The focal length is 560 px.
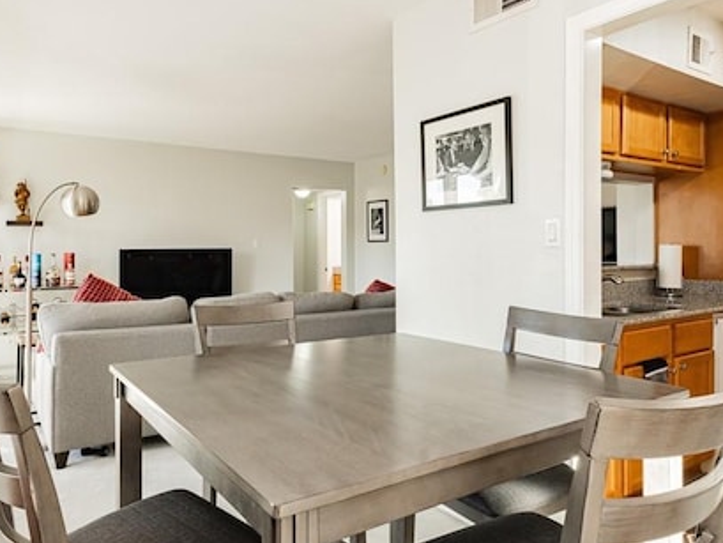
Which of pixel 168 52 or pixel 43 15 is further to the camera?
pixel 168 52

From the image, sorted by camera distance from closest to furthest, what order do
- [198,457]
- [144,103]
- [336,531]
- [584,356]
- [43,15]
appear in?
1. [336,531]
2. [198,457]
3. [584,356]
4. [43,15]
5. [144,103]

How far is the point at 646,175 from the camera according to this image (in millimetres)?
3807

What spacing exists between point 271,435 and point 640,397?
823mm

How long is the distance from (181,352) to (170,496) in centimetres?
197

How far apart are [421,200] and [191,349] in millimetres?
1579

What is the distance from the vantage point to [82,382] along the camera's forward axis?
117 inches

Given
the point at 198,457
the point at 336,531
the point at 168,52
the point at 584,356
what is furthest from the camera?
the point at 168,52

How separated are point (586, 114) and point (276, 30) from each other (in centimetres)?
177

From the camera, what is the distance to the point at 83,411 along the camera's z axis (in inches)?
117

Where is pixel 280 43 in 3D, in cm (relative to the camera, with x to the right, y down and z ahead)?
(-48, -134, 331)

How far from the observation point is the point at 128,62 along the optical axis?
3.57 m

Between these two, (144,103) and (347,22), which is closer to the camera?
(347,22)

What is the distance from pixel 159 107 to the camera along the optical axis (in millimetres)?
4681

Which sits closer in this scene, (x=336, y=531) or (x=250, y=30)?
(x=336, y=531)

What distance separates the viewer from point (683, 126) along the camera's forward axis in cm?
348

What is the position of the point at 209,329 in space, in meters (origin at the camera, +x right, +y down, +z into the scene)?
(-0.58, 0.22, 2.09)

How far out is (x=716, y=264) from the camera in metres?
3.61

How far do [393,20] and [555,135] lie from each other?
1278 millimetres

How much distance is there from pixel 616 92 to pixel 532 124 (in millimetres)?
978

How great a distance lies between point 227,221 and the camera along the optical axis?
6721 mm

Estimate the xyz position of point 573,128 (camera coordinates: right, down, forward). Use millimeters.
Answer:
(816, -551, 2207)

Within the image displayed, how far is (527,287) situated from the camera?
7.86 feet
